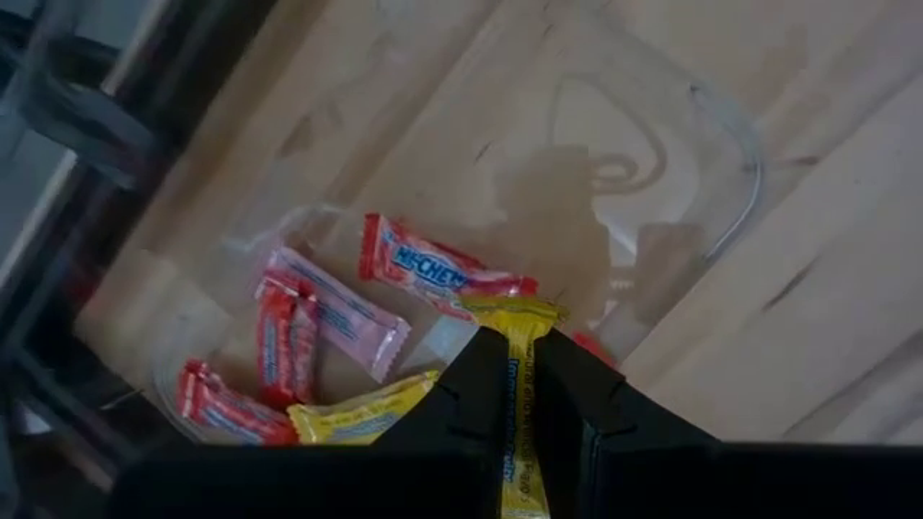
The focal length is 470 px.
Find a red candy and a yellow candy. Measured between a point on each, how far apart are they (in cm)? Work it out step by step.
Red candy: pixel (405, 260), depth ≈ 15.9 cm
Yellow candy: pixel (351, 423), depth ≈ 16.8 cm
Gap in the image plane ≈ 6.2 cm
Depth gap = 16.8 − 15.9 = 0.9 cm
Distance = √(gap in the image plane² + depth gap²) = √(6.2² + 0.9²) = 6.3 cm
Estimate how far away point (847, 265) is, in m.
0.15
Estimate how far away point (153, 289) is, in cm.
19.3
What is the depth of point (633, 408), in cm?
6.6
